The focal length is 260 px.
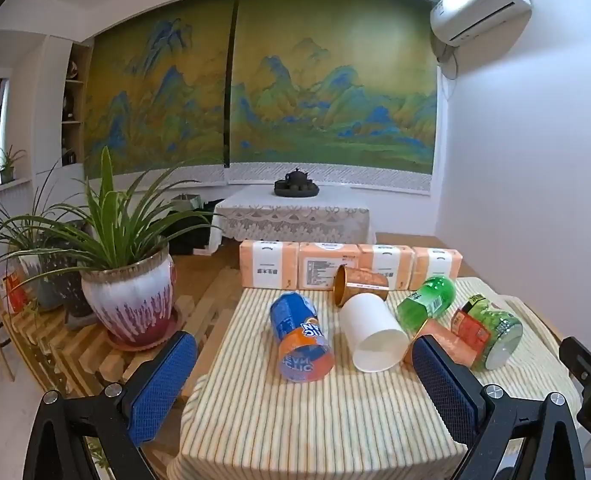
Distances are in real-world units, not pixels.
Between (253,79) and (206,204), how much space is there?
950 millimetres

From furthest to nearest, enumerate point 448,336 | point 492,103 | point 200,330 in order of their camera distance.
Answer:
point 492,103, point 200,330, point 448,336

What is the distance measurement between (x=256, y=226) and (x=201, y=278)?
360mm

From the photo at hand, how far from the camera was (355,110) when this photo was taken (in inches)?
63.70

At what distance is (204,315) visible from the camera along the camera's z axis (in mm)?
454

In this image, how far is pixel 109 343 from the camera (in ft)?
1.087

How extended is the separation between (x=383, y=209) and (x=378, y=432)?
1771mm

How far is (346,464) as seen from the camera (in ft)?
0.589

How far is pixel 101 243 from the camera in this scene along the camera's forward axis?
297 millimetres

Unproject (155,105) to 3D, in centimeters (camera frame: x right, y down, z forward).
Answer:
(-108.8, -105.6, 163.3)

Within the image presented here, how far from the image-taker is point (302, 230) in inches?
46.41

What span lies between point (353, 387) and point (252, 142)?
5.698 feet

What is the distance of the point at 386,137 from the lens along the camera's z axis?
1.663 meters

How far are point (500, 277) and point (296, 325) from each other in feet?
4.250

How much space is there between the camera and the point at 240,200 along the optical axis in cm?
128.2

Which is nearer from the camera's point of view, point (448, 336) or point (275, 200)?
point (448, 336)

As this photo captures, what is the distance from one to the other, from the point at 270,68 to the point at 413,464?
6.557 feet

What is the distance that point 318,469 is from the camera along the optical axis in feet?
0.577

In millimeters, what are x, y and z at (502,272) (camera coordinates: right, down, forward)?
(1063, 149, 1039)

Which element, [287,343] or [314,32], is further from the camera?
[314,32]

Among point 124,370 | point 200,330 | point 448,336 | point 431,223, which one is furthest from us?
point 431,223

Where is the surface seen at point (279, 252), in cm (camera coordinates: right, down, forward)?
(-2.9, 2.2, 48.3)

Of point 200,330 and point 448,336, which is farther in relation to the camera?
point 200,330
